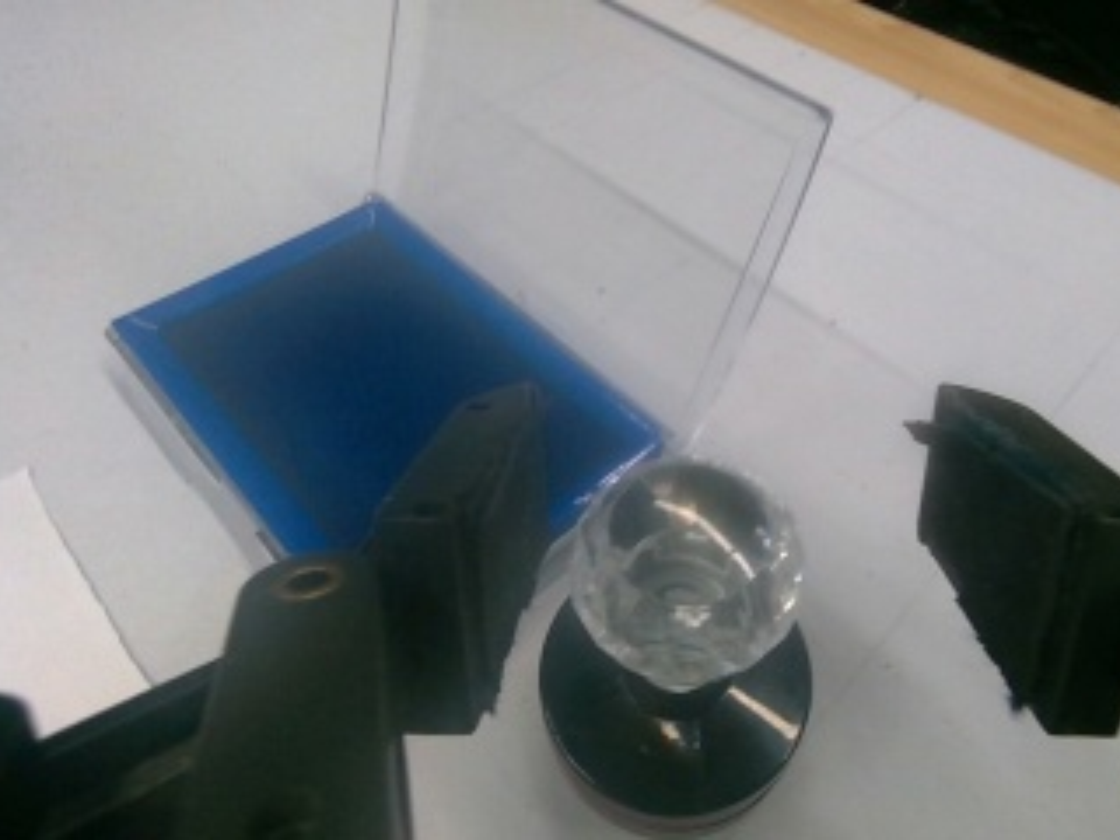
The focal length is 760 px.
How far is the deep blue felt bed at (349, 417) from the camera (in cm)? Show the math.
True size ≈ 8.3 cm
Edge pixels: (246, 498), (503, 298)
Apparent size = √((503 - 246)² + (498 - 298)²) = 326 px
Distance = focal length × true size / apparent size = 760 × 8.3 / 326 = 19.3 cm
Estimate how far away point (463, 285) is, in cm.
22.0
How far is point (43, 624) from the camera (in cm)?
16.9
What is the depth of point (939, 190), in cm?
28.6
